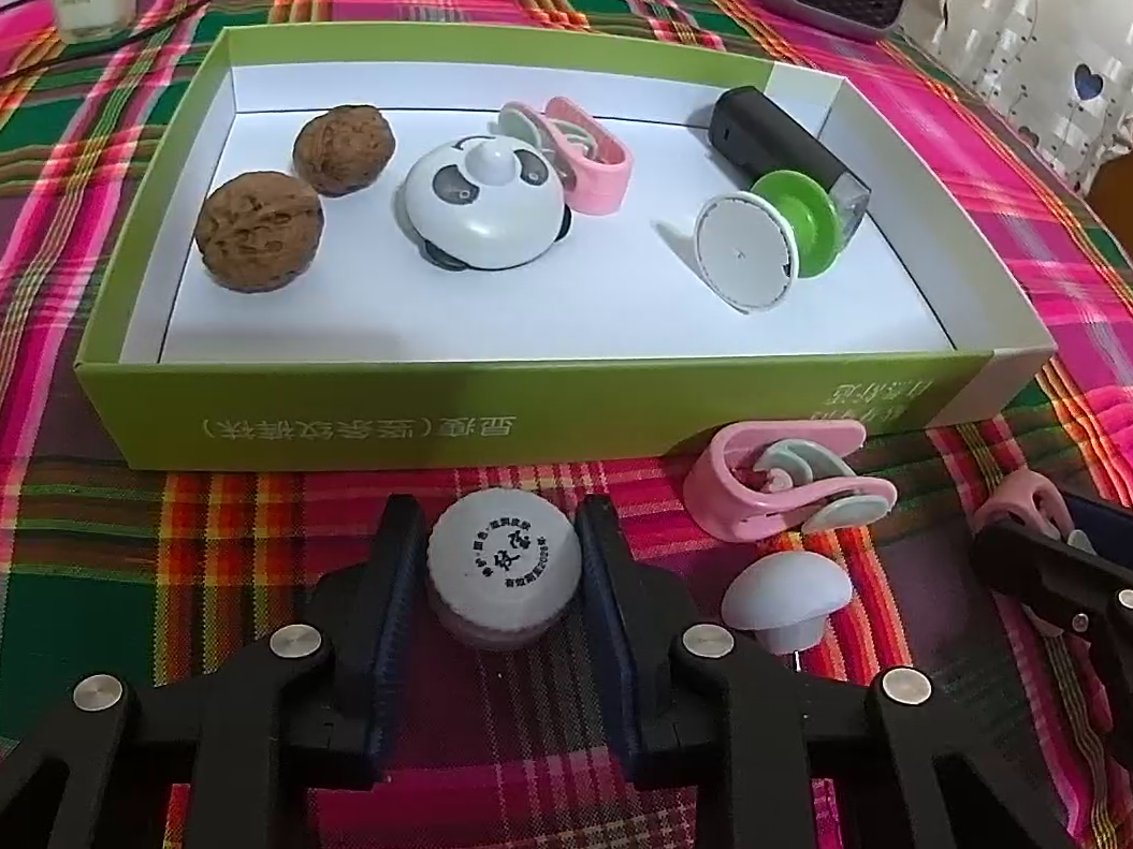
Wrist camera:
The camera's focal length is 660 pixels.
Reading the image line by line, starting at the top like a page of text, which of the panda-faced gadget at pixel <483, 200> or the white cap at pixel <500, 554> comes earlier?
Answer:
the panda-faced gadget
Pushing the green spool at pixel <794, 195> leftward: does that bring it nearer the image centre?
Answer:
yes
Which direction, right or left from the camera's perspective, does the panda-faced gadget at pixel <483, 200> travel if someone pushes it directly away from the green spool at pixel <794, 195>?
Answer:
left
